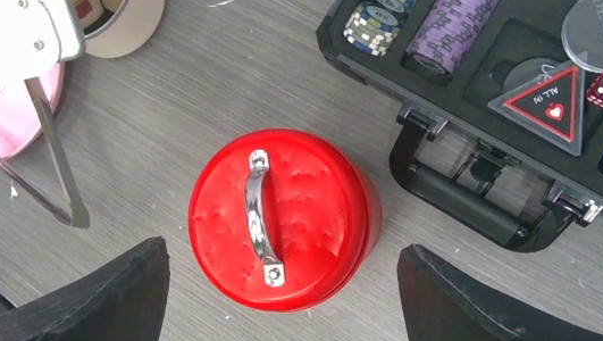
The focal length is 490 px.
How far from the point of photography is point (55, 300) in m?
0.095

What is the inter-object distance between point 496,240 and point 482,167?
5.8 centimetres

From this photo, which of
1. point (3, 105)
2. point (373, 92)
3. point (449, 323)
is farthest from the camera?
point (3, 105)

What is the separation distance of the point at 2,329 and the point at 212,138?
0.389m

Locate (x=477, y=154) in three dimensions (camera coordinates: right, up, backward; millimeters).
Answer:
(134, 12, -379)

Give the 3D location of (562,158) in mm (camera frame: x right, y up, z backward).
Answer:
(182, 8, -345)

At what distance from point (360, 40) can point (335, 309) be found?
22.4 cm

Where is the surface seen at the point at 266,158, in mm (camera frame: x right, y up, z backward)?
(-20, 7, -281)

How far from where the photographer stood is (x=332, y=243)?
0.266 m

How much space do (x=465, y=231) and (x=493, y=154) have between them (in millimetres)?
78

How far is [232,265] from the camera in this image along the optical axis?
28.0 centimetres

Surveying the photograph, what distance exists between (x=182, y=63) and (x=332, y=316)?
0.275m

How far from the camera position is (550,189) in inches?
13.82

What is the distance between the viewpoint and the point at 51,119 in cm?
46.0

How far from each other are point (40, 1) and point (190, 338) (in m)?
0.320

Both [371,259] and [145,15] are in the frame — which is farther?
[145,15]

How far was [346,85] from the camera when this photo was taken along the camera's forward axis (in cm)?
43.7

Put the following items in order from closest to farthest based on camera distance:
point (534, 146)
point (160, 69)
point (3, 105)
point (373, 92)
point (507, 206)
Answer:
point (534, 146) → point (507, 206) → point (373, 92) → point (160, 69) → point (3, 105)

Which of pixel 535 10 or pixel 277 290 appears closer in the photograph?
pixel 277 290

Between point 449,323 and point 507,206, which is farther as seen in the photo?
point 507,206

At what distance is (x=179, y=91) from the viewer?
1.555 ft

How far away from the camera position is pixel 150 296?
0.423 ft

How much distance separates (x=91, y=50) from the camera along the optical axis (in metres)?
0.463
